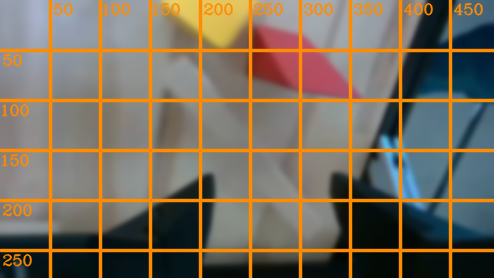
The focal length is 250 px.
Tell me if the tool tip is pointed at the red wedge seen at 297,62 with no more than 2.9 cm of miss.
no

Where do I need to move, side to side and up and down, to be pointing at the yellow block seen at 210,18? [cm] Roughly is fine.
left: 3 cm, up: 7 cm

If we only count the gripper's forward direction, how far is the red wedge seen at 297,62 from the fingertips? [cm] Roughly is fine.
approx. 1 cm

